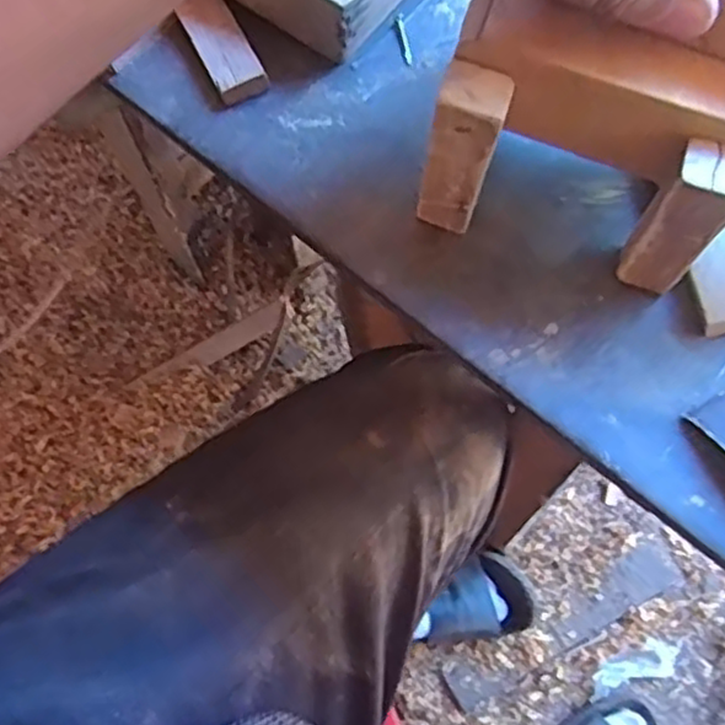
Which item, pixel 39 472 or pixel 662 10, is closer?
pixel 662 10

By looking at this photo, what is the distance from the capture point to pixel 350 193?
31.3 cm

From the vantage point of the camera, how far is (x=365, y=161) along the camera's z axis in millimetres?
318

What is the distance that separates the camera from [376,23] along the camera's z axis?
34.5cm

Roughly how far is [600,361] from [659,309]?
0.108 feet

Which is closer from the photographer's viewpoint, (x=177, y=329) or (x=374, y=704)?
(x=374, y=704)

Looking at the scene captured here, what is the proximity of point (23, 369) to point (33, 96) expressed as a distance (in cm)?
90.7

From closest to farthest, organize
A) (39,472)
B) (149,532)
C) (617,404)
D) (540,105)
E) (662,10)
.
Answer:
(662,10)
(540,105)
(617,404)
(149,532)
(39,472)

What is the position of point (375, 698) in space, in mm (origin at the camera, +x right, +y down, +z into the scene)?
(7, 187, 418)

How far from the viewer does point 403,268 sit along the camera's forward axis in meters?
0.30

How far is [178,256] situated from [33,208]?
256 mm

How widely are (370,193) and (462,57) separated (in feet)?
0.27

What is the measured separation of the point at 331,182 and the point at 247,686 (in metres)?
0.25

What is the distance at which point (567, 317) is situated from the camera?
0.950ft

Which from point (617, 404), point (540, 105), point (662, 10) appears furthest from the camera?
point (617, 404)

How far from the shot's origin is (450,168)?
26.5cm

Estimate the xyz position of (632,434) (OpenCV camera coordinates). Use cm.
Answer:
(9.6, 2.6, 26.9)

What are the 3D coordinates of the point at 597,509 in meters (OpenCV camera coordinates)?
(0.296, 0.185, 0.949)

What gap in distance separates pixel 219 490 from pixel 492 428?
0.19 metres

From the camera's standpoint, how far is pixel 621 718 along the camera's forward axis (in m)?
0.87

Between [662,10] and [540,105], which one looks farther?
[540,105]

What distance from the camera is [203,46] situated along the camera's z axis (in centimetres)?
32.9

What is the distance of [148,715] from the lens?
0.35 meters
